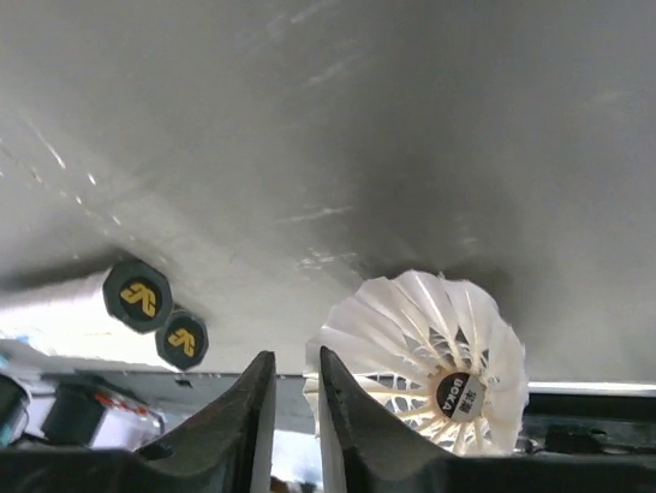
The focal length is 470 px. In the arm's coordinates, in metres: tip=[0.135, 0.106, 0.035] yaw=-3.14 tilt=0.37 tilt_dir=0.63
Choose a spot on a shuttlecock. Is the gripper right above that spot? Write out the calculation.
Shuttlecock: at (425, 343)
Spot straight below the gripper: (323, 281)
Gap right in the picture ≈ 0.037 m
Gap up in the picture ≈ 0.005 m, ignoring height (the point only appears below the landing spot because of the viewpoint)
Picture right, in the arm's axes = (cos(yaw), sin(yaw)) = (cos(-3.14), sin(-3.14)) = (-1.000, -0.002)
Picture up, in the arm's axes = (-sin(yaw), cos(yaw)) = (0.002, -1.000)
Move = gap right · picture right + gap up · picture up = 0.037 · (-1.000, -0.002) + 0.005 · (0.002, -1.000) = (-0.037, -0.005) m
Goal = tip + move = (0.135, 0.106) + (-0.037, -0.005) = (0.098, 0.101) m
Length of the move = √((-0.037)² + (-0.005)²) = 0.037 m
Lined up (within 0.02 m)? 0.037 ≥ 0.02, so no
